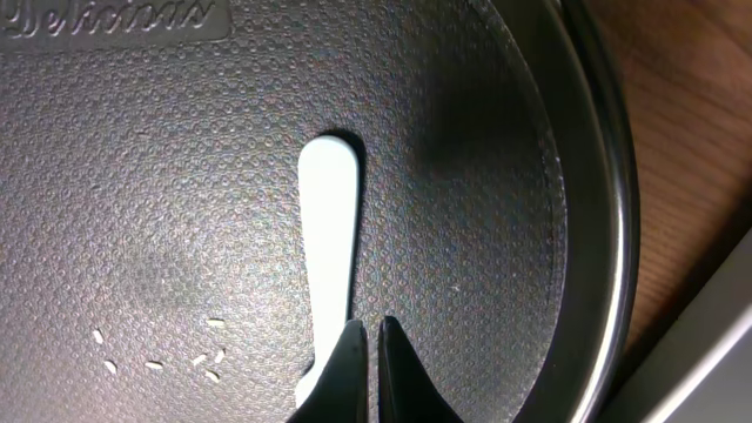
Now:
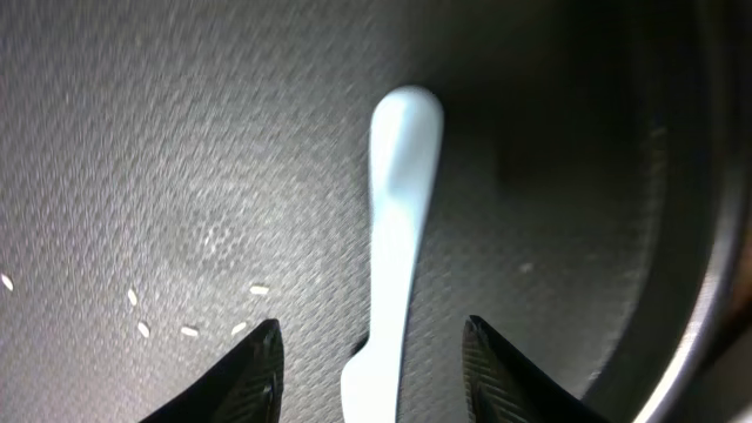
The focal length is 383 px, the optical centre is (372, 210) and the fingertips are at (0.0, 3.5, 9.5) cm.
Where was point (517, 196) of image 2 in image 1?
[439, 224]
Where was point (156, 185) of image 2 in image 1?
[113, 232]
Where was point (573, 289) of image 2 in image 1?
[501, 305]
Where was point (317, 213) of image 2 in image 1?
[261, 249]
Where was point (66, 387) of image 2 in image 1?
out of view
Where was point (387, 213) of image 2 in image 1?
[322, 243]
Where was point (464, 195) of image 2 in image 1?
[392, 224]
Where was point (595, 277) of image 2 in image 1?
[519, 293]
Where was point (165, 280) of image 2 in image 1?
[127, 318]
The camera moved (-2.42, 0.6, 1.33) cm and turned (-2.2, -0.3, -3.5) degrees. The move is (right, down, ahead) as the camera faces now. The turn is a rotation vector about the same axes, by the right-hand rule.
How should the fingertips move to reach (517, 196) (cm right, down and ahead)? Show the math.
In image 1: (439, 224)
Lens distortion: small
Without the rotation = (439, 224) rotated by (2.2, 0.3, 3.5) degrees = (440, 213)
Disparity in x = 440 - 517 = -77 px
Pixels from centre = 440 - 372 = 68 px
Depth = (focal length * move right - pixels from centre * move ahead) / disparity = (383 * (-2.42) - 68 * 1.33) / (-77) = (-926.86 - 90.44) / (-77) = -1017.3 / (-77) = 13.2 cm
Right of the camera = (x - centre x) * depth / focal length = (517 - 372) * 13.2 / 383 = 5.0 cm
Down from the camera = (y - centre y) * depth / focal length = (196 - 210) * 13.2 / 383 = -0.5 cm
From the fingertips = (right, down, depth) - fingertips = (5.0, -0.5, 13.2) - (0.0, 3.5, 9.5) = (5.0, -4.0, 3.7) cm
Would the fingertips close on that exact spot? no
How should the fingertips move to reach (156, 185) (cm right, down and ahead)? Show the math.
In image 1: (113, 232)
Lens distortion: small
Without the rotation = (113, 232) rotated by (2.2, 0.3, 3.5) degrees = (116, 202)
Disparity in x = 116 - 156 = -40 px
Pixels from centre = 116 - 372 = -256 px
Depth = (focal length * move right - pixels from centre * move ahead) / disparity = (383 * (-2.42) - (-256) * 1.33) / (-40) = (-926.86 - (-340.48)) / (-40) = -586.38 / (-40) = 14.7 cm
Right of the camera = (x - centre x) * depth / focal length = (156 - 372) * 14.7 / 383 = -8.3 cm
Down from the camera = (y - centre y) * depth / focal length = (185 - 210) * 14.7 / 383 = -1.0 cm
From the fingertips = (right, down, depth) - fingertips = (-8.3, -1.0, 14.7) - (0.0, 3.5, 9.5) = (-8.3, -4.5, 5.2) cm
Would the fingertips close on that exact spot? no
